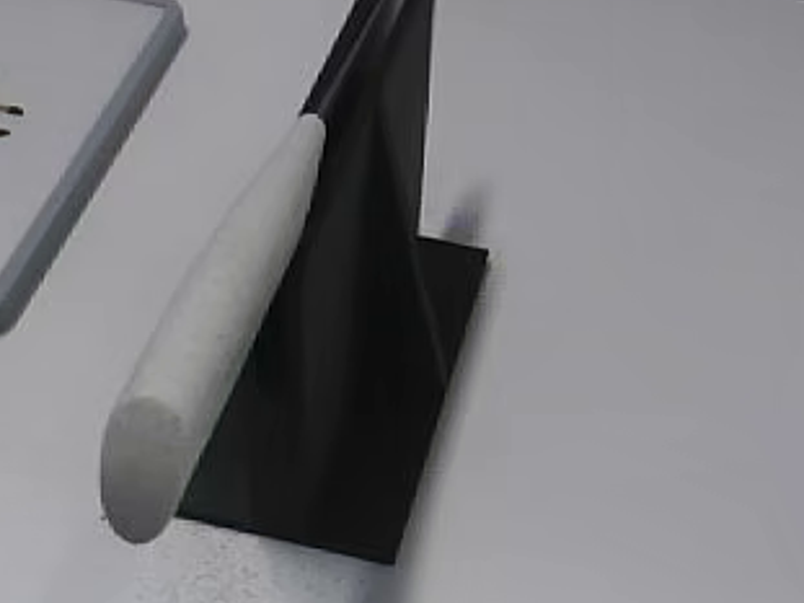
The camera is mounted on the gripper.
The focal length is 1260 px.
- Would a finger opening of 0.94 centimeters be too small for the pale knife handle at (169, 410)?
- Yes.
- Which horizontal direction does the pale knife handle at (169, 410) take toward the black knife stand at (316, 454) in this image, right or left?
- Right.
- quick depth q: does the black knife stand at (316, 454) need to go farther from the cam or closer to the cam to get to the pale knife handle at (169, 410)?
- Closer.
